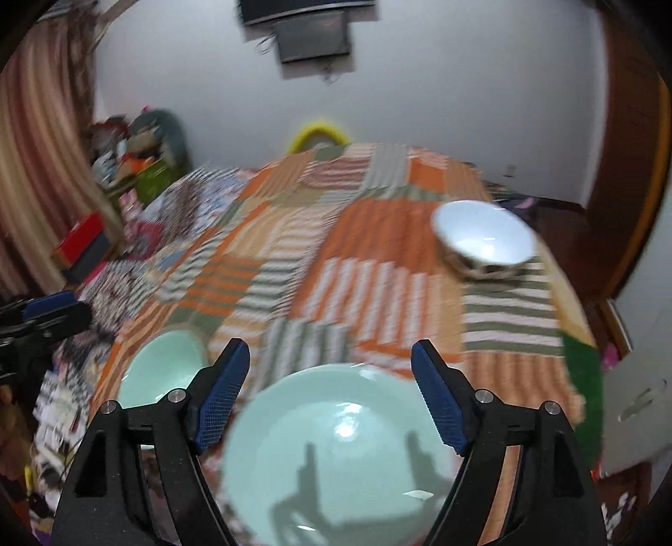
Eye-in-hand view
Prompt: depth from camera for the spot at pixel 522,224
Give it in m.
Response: Close to 0.29 metres.

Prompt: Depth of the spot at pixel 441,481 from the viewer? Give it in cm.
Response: About 14 centimetres.

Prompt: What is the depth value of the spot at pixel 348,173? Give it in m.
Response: Around 0.65 metres.

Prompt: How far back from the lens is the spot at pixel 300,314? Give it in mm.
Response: Looks like 280 millimetres.

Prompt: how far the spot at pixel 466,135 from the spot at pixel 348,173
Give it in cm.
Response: Close to 114 centimetres.

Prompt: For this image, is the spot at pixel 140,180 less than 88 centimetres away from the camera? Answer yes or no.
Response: no

